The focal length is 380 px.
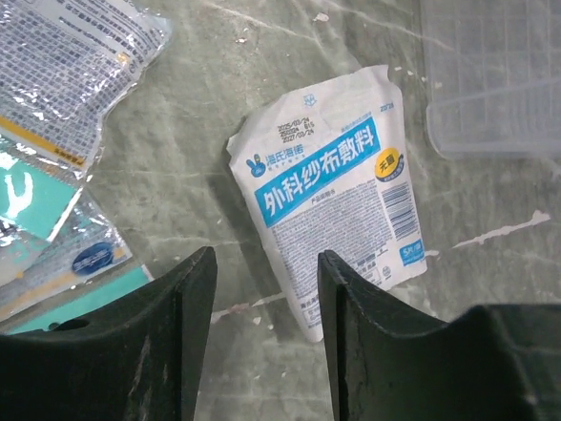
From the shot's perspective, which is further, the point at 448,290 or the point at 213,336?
the point at 448,290

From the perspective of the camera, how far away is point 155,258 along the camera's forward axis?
0.539 ft

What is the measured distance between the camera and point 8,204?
0.122 meters

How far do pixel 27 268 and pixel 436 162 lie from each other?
0.696 feet

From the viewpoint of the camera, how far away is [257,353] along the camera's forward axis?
0.623ft

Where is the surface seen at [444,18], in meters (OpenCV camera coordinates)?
(0.095, -0.111, 0.215)

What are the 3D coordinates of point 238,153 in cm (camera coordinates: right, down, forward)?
(-1.8, -2.4, 15.8)

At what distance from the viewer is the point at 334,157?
6.87 inches

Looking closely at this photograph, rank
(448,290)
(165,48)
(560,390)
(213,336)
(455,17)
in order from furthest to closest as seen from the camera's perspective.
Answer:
1. (448,290)
2. (455,17)
3. (213,336)
4. (165,48)
5. (560,390)

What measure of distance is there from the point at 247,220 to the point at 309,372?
0.305 feet

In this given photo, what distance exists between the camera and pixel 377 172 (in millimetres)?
186

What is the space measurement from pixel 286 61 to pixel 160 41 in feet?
0.201

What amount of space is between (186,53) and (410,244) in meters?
0.144

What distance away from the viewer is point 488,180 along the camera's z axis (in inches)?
9.64

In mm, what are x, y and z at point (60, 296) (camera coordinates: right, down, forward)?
(-84, 33, 142)

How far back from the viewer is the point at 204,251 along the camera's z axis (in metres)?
0.139

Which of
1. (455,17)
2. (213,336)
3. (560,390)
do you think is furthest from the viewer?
(455,17)

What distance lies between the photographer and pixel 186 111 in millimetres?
163

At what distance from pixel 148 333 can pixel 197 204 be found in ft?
0.325

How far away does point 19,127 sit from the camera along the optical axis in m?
0.121

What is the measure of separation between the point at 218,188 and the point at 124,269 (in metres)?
0.053

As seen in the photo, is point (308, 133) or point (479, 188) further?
point (479, 188)

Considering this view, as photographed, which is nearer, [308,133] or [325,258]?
[325,258]
